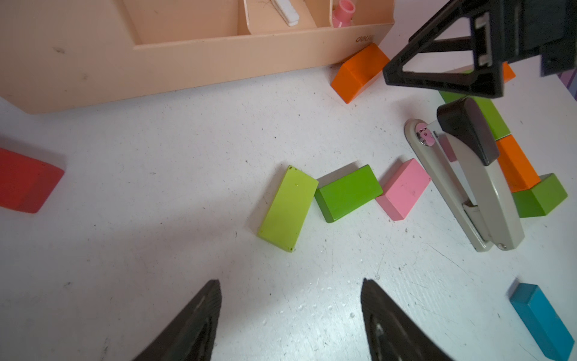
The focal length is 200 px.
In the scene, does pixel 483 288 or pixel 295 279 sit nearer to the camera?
pixel 295 279

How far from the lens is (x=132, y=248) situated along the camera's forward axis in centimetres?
13.5

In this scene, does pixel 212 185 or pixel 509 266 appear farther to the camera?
pixel 509 266

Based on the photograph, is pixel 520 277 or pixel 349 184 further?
pixel 520 277

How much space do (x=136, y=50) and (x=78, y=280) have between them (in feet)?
0.46

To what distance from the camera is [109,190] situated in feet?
0.46

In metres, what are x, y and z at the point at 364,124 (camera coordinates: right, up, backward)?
(0.083, 0.055, -0.222)

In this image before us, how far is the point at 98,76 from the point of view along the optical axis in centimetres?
13.2

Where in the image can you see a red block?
[24, 181]

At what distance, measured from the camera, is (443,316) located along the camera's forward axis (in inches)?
7.18

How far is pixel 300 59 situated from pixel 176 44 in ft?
0.36

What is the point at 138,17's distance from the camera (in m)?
0.14

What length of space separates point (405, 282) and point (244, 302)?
0.467ft

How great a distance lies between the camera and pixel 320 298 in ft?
0.52

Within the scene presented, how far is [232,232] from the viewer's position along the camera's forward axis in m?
0.15

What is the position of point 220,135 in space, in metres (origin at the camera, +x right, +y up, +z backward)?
(-0.060, 0.034, -0.174)

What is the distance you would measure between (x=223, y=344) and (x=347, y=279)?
0.10 m

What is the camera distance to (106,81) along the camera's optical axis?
0.14m
